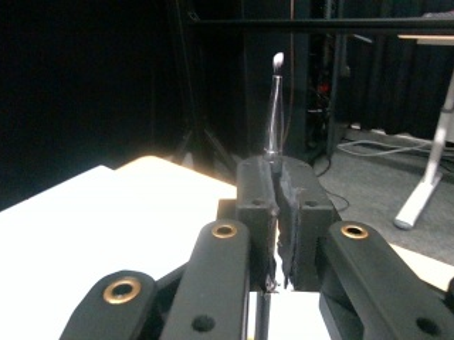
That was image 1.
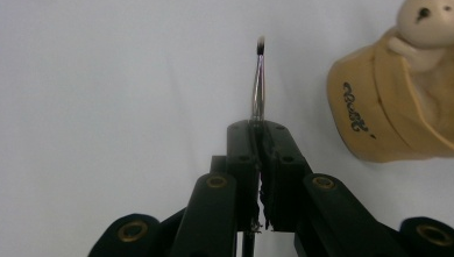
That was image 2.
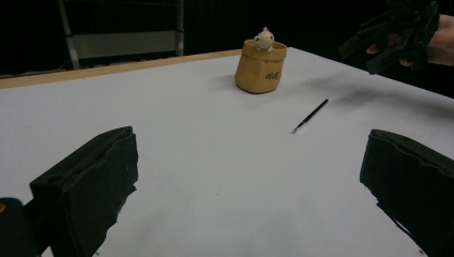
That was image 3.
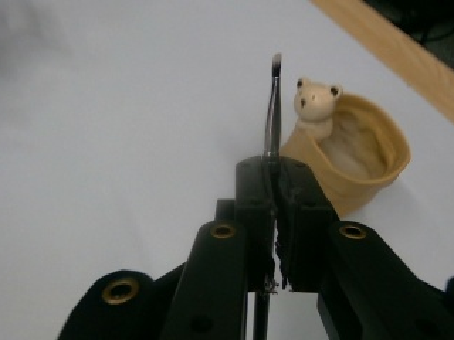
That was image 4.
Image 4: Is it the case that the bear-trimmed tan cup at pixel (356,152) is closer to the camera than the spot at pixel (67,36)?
yes

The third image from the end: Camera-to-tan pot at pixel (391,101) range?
Approximately 12.5 cm.

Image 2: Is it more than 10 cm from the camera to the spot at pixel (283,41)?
yes

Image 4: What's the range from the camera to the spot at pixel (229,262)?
Somewhere near 6.3 cm.

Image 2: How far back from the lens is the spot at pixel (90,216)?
The depth is 17.2 cm.

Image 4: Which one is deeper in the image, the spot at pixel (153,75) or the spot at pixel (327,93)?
The spot at pixel (153,75) is the more distant one.

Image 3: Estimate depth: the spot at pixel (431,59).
Looks like 39.7 cm.

